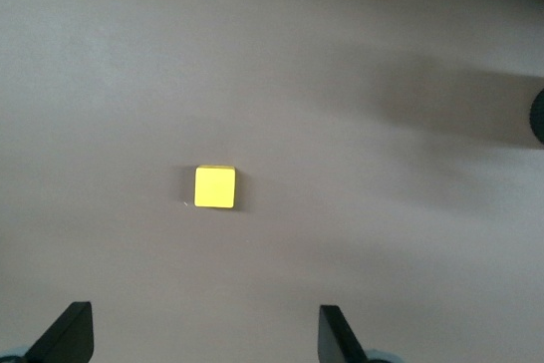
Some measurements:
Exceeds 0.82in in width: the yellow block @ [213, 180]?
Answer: yes
